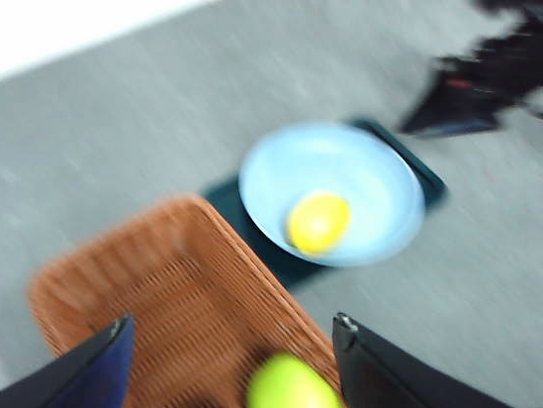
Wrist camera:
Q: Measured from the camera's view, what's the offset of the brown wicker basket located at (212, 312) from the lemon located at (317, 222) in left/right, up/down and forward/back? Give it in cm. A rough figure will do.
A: 11 cm to the left, then 9 cm down, then 2 cm back
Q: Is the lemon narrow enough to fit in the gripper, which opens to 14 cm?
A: yes
